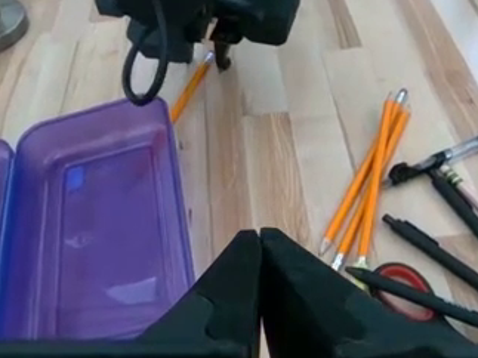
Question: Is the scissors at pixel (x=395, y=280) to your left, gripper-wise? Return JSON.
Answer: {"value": false}

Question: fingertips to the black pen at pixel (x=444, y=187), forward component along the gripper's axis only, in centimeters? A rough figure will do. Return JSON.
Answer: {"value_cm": 25}

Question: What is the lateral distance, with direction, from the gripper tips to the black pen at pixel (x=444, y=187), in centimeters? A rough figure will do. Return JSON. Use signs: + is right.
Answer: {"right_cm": 16}

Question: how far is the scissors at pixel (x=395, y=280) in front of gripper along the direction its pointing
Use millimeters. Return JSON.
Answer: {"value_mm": 181}

